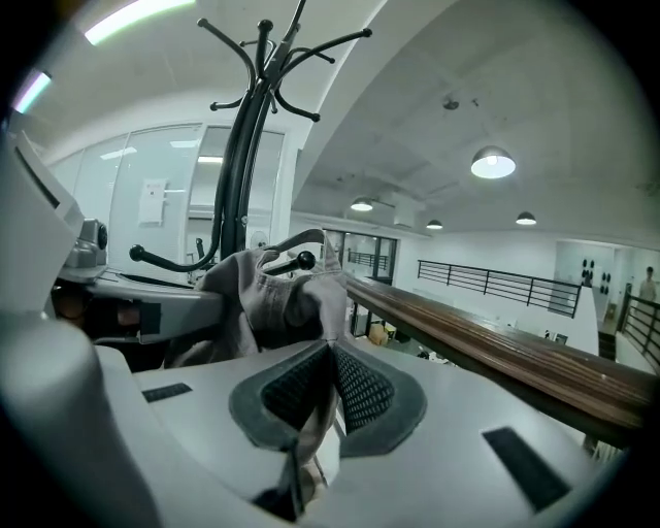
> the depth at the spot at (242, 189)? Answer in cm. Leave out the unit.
19.2
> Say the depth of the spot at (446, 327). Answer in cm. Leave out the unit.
19.9
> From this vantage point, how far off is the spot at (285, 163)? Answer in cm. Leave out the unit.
140.0
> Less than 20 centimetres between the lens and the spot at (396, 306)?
No
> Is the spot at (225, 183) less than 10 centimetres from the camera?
No
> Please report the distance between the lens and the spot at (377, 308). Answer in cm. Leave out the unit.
36.4
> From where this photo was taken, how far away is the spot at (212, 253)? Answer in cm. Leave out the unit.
19.1
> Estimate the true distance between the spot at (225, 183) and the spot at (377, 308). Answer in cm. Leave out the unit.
39.3
